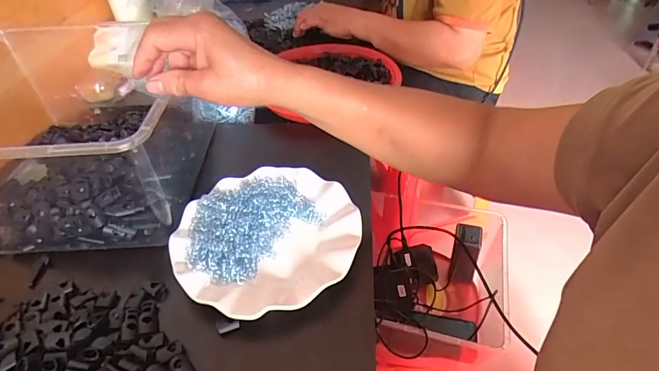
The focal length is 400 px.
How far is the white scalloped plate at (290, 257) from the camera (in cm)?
40.1
